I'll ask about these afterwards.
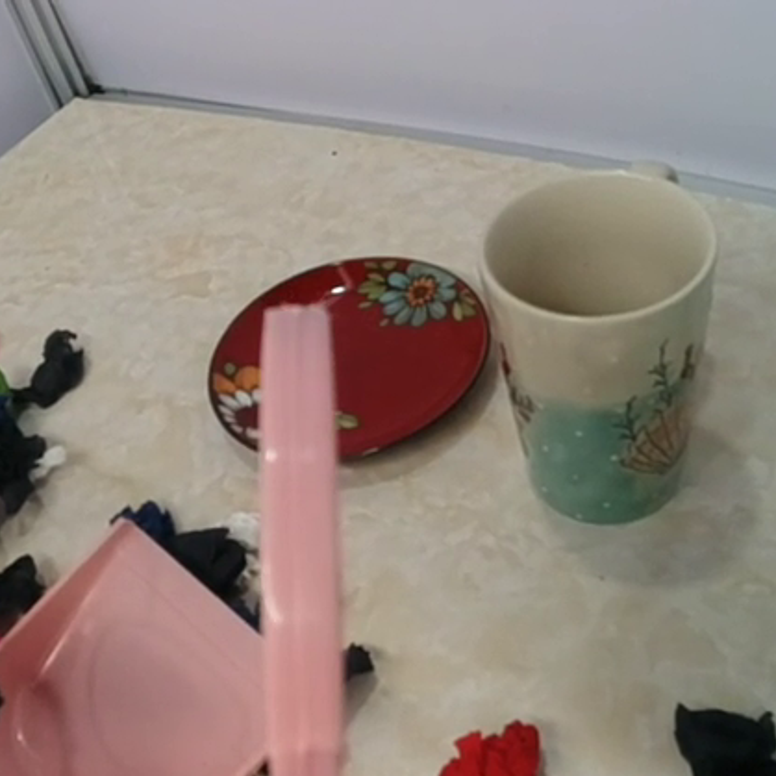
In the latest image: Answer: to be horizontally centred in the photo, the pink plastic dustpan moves right.
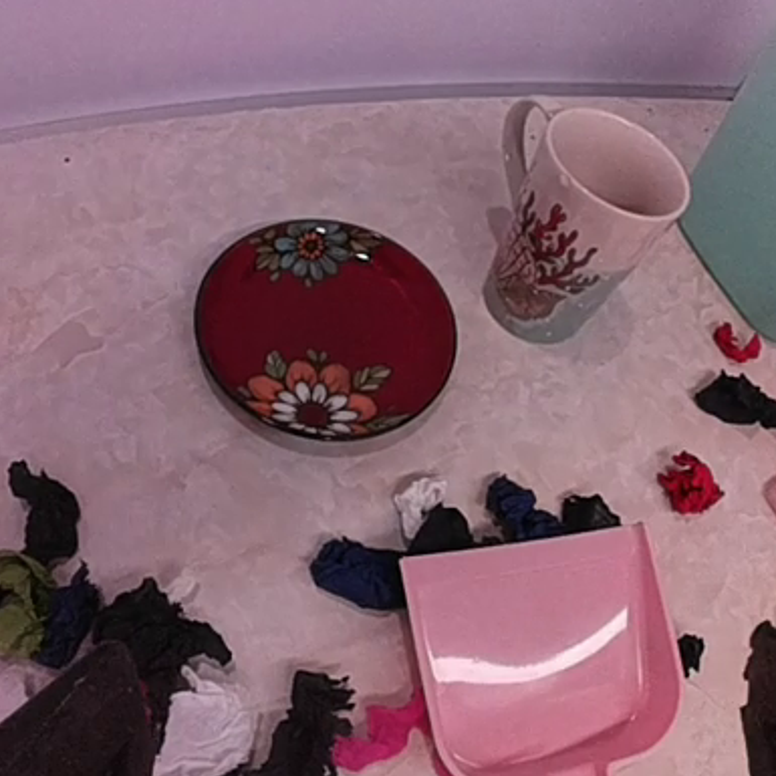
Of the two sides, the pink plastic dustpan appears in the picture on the right.
